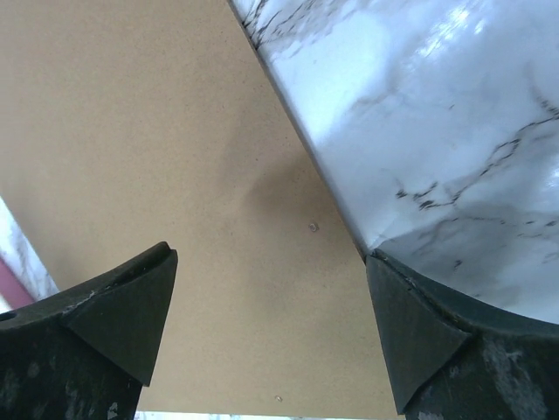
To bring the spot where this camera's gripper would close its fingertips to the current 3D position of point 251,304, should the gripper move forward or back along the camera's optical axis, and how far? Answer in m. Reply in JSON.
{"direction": "forward", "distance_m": 0.051}

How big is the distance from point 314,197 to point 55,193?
225 mm

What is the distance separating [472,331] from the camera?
0.216ft

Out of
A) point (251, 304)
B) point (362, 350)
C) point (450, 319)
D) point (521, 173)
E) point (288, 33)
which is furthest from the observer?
point (251, 304)

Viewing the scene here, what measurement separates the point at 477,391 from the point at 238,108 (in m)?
0.14

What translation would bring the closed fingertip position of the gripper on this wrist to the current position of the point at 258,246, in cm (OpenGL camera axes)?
(-0.7, 0.2, -3.2)

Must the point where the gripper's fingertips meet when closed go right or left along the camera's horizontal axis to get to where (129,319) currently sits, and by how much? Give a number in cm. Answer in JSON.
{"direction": "left", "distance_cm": 4.1}

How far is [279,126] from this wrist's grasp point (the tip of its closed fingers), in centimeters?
5.8

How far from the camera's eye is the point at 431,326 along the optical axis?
8.1 centimetres

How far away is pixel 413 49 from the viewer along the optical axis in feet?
0.38

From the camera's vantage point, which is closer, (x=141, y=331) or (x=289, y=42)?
(x=141, y=331)

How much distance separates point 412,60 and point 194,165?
117mm

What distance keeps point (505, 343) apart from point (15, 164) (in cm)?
35.3

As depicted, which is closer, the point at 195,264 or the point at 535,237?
the point at 535,237

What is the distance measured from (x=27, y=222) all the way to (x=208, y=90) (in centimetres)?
26.1

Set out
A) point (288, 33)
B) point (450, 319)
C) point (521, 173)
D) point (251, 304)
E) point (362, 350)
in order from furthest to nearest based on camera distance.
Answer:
point (251, 304) → point (362, 350) → point (288, 33) → point (521, 173) → point (450, 319)

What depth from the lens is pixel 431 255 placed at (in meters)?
0.14

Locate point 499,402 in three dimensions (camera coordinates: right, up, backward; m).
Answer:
(0.039, -0.034, -0.061)

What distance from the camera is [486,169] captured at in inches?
4.63

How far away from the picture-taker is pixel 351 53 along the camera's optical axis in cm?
12.6

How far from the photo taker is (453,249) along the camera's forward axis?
133 mm

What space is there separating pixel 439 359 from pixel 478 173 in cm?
7.2

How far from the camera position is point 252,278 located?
19.2 centimetres

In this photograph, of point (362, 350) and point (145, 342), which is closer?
point (145, 342)

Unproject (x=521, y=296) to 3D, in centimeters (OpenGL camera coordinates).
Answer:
(9.0, -3.1, -12.7)

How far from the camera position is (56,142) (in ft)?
0.79

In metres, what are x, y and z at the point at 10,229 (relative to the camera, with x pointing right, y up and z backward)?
(-0.274, -0.017, -0.340)
